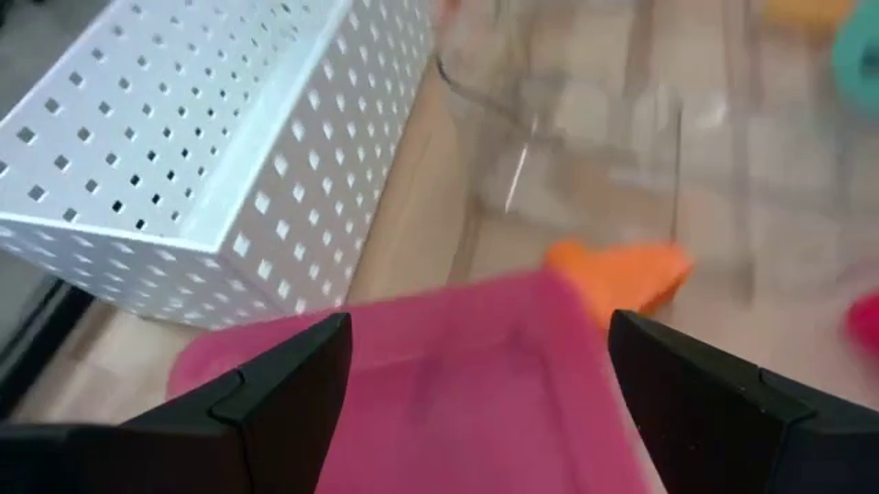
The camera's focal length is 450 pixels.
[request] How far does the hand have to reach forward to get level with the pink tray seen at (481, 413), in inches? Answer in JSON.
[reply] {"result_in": 3.8}
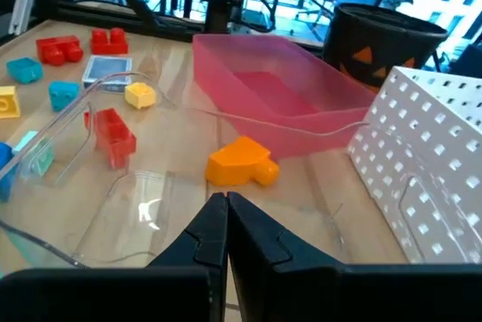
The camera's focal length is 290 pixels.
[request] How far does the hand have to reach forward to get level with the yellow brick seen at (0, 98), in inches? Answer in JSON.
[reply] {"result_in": 9.4}
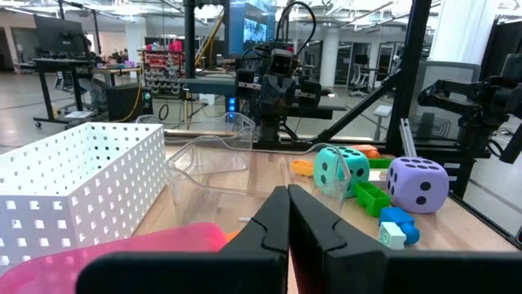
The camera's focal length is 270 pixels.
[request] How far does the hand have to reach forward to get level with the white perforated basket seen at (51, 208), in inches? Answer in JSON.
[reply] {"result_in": 4.3}
